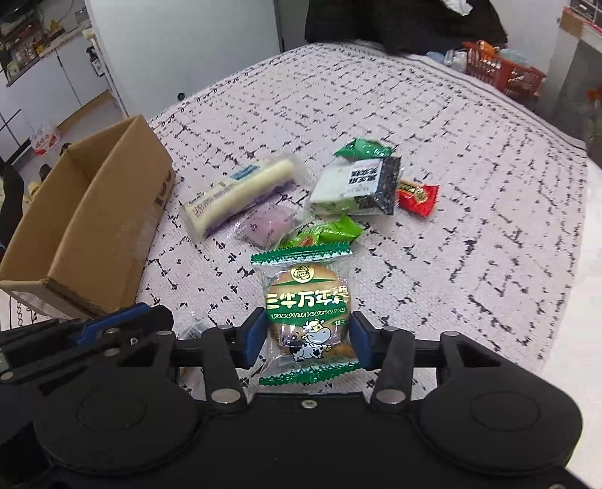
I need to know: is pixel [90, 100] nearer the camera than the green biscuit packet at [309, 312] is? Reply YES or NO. NO.
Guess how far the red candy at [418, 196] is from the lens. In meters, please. The depth is 0.230m.
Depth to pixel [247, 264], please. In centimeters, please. About 22.8cm from the camera.
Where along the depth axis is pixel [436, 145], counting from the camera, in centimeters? It's roughly 29.1cm from the lens.
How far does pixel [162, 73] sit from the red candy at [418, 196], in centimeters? roughly 136.5cm
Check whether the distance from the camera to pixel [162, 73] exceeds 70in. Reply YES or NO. NO.
